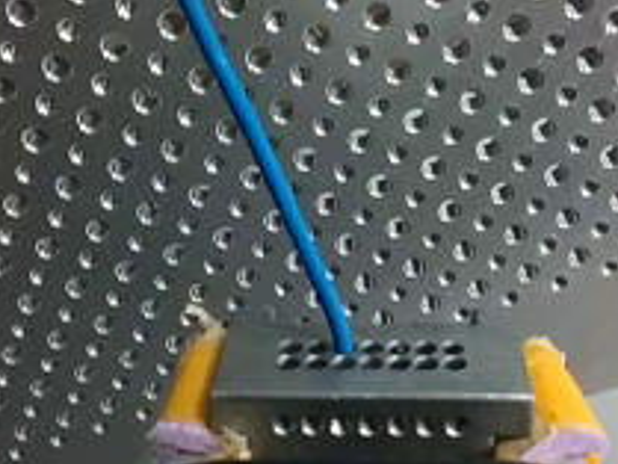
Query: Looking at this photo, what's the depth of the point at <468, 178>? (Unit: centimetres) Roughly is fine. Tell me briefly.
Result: From the lens, the point at <468, 178> is about 31cm away.
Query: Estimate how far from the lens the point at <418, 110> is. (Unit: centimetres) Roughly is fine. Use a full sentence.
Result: The distance from the camera to the point at <418, 110> comes out to 29cm.
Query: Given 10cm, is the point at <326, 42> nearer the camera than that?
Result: no
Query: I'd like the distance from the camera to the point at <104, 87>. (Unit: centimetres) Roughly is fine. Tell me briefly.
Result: From the lens, the point at <104, 87> is about 28cm away.
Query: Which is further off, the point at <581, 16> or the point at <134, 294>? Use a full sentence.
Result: For the point at <581, 16> versus the point at <134, 294>, the deeper object is the point at <134, 294>.
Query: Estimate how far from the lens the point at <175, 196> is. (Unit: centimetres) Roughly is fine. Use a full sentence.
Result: The image puts the point at <175, 196> at a depth of 31cm.
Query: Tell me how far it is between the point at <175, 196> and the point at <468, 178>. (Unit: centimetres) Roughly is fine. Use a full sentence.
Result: From the point at <175, 196> to the point at <468, 178> it is 10cm.
